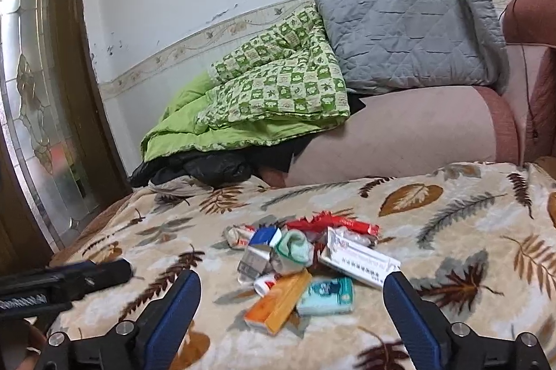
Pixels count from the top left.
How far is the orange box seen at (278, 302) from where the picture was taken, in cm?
32.1 cm

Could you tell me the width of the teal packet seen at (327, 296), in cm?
7.1 cm

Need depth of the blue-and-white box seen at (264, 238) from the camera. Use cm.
34.3 cm

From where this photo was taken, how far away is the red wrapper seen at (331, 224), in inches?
16.1 in

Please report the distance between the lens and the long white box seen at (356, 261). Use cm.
35.8 cm

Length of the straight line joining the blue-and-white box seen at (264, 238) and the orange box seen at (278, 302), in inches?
3.4 in

